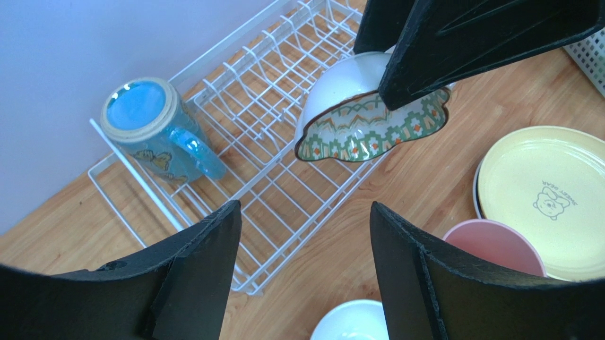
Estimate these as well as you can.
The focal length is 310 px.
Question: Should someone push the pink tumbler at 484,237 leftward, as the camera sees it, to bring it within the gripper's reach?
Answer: Yes.

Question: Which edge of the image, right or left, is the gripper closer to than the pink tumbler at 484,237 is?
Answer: Left.

